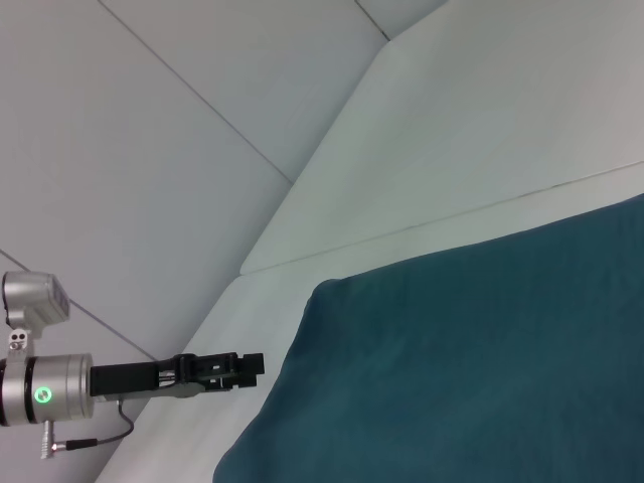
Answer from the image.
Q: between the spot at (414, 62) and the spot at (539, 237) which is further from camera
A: Farther: the spot at (414, 62)
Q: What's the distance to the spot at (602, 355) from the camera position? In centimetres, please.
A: 34.1 centimetres, roughly.
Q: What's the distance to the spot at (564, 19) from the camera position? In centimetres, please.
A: It's about 70.7 centimetres away.
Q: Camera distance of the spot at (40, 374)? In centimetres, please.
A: I'd say 52.5 centimetres.
